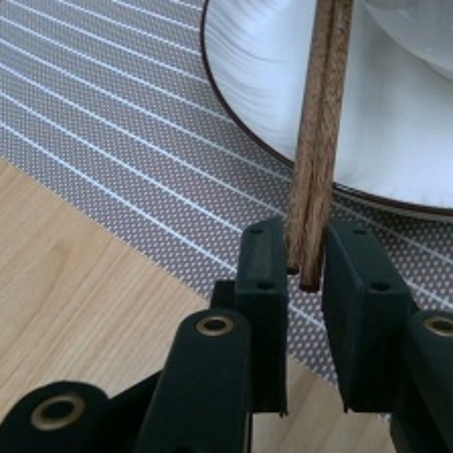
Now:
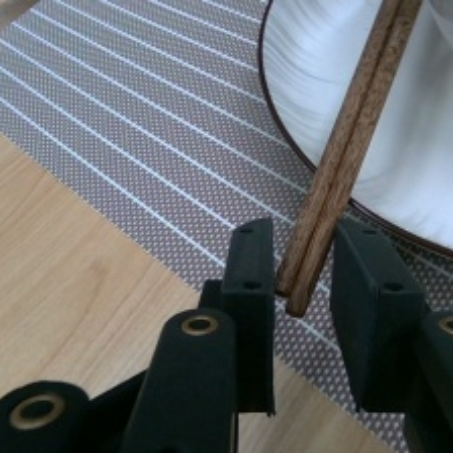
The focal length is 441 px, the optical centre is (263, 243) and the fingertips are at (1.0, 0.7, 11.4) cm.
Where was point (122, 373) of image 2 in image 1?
[86, 343]
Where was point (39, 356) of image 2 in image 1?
[6, 334]
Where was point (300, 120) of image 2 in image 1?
[243, 96]
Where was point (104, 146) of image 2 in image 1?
[64, 136]
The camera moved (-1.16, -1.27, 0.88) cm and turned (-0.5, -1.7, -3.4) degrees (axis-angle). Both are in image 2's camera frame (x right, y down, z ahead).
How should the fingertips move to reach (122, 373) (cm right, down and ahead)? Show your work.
Same point in image 1: (86, 343)
Lens distortion: small
With the camera's turn undone = (86, 343) rotated by (0.5, 1.7, 3.4) degrees = (96, 328)
Disparity in y = 328 - 373 = -45 px
Pixels from centre = 328 - 243 = 85 px
Depth = (focal length * move down - pixels from centre * move ahead) / disparity = (441 * (-1.27) - 85 * 0.88) / (-45) = (-560.07 - 74.8) / (-45) = -634.87 / (-45) = 14.1 cm
Right of the camera = (x - centre x) * depth / focal length = (122 - 263) * 14.1 / 441 = -4.5 cm
Down from the camera = (y - centre y) * depth / focal length = (373 - 243) * 14.1 / 441 = 4.2 cm
Offset = (right, down, depth) - fingertips = (-4.5, 4.2, 14.1) - (1.0, 0.7, 11.4) = (-5.5, 3.5, 2.7) cm
Between the fingers? no
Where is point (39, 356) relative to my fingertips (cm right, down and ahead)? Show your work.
Same point in image 1: (6, 334)
Lens distortion: small
With the camera's turn undone = (6, 334) rotated by (0.5, 1.7, 3.4) degrees = (19, 314)
Disparity in y = 314 - 356 = -42 px
Pixels from centre = 314 - 243 = 71 px
Depth = (focal length * move down - pixels from centre * move ahead) / disparity = (441 * (-1.27) - 71 * 0.88) / (-42) = (-560.07 - 62.48) / (-42) = -622.55 / (-42) = 14.8 cm
Right of the camera = (x - centre x) * depth / focal length = (39 - 263) * 14.8 / 441 = -7.5 cm
Down from the camera = (y - centre y) * depth / focal length = (356 - 243) * 14.8 / 441 = 3.8 cm
Offset = (right, down, depth) - fingertips = (-7.5, 3.8, 14.8) - (1.0, 0.7, 11.4) = (-8.5, 3.1, 3.4) cm
Between the fingers? no
